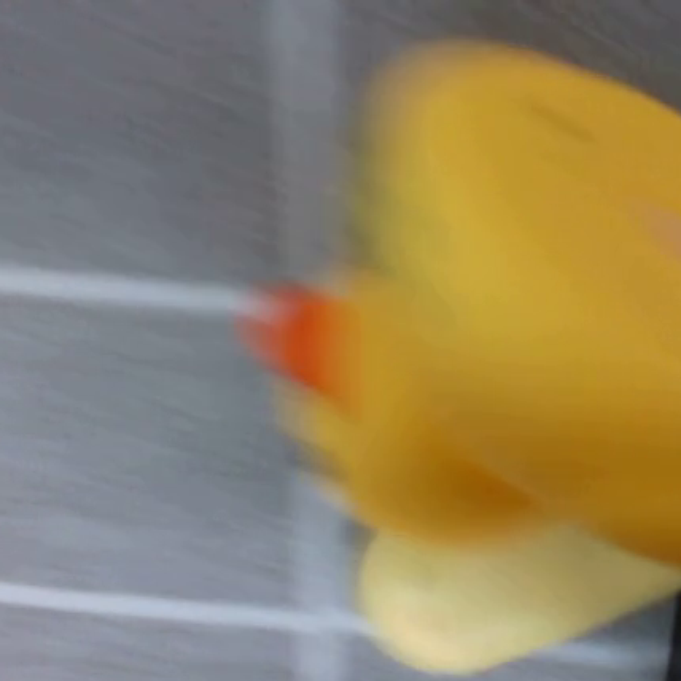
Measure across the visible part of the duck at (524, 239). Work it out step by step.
True span ≈ 6.9 cm
Endpoints: (441, 44), (675, 593)
Span in pixels = √((675 − 441)² + (593 − 44)²) = 597 px
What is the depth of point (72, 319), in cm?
12.7
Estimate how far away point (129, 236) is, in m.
0.124
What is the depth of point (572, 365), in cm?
9.1
